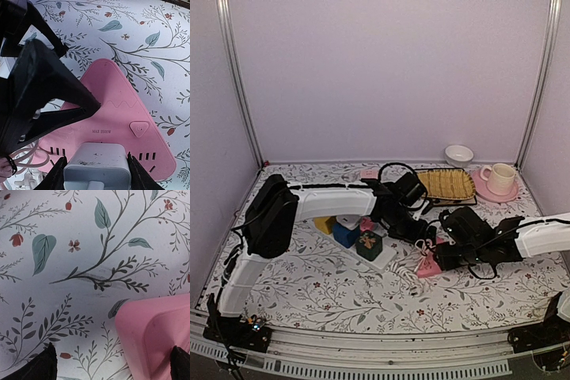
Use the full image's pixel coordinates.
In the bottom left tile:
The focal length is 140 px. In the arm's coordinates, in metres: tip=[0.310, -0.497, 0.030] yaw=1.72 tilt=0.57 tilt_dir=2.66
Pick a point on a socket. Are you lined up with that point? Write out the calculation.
Socket: at (168, 332)
Going straight down, the gripper lands at: (103, 343)
Offset right in the picture ≈ 0.031 m
Offset up in the picture ≈ 0.021 m
Picture right, in the arm's axes = (cos(yaw), sin(yaw)) = (cos(1.72), sin(1.72)) = (-0.149, 0.989)
Picture up, in the arm's axes = (-sin(yaw), cos(yaw)) = (-0.989, -0.149)
Move = offset right * picture right + offset up * picture up = 0.031 * (-0.149, 0.989) + 0.021 * (-0.989, -0.149) = (-0.025, 0.028) m
Target = tip + move = (0.310, -0.497) + (-0.025, 0.028) = (0.285, -0.469) m
Length of the move = sqrt((-0.025)^2 + 0.028^2) = 0.038 m
Lined up (within 0.02 m)? 0.038 >= 0.02, so no
